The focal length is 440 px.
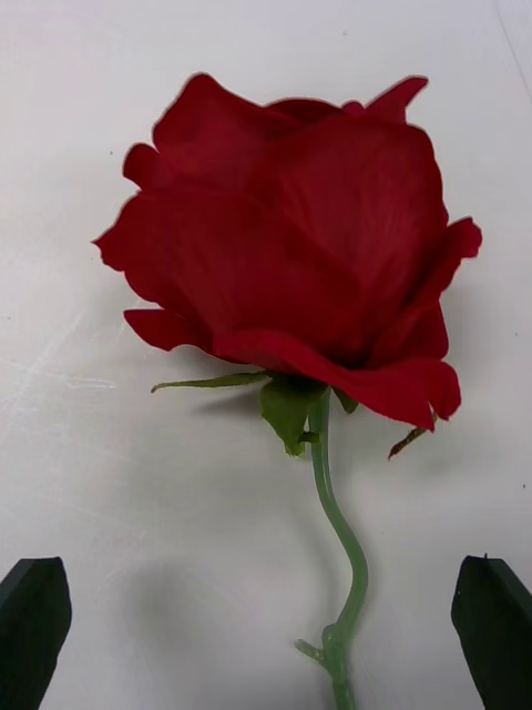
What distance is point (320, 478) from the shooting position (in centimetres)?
13.6

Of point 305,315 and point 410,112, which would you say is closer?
point 305,315

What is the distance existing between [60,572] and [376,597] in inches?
3.56

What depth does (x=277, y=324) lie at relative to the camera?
9.5 centimetres

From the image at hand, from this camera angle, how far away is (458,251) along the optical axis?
0.093 metres

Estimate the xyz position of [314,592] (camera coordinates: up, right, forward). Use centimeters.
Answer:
(-7.3, 1.6, 13.2)

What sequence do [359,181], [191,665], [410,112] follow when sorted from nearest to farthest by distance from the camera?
[359,181]
[191,665]
[410,112]

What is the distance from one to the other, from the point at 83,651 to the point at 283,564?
67 mm

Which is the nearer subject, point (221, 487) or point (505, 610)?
point (505, 610)

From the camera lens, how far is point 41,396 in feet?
0.472

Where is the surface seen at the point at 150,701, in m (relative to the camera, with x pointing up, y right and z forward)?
(-0.105, -0.034, 0.130)

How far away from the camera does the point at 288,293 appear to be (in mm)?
92

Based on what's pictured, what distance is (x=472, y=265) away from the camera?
0.473 ft

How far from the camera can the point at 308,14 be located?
0.523ft

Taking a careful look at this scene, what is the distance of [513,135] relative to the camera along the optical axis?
5.90 inches

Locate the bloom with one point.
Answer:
(295, 233)

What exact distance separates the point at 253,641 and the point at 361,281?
113 millimetres

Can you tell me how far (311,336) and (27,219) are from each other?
4.68 inches
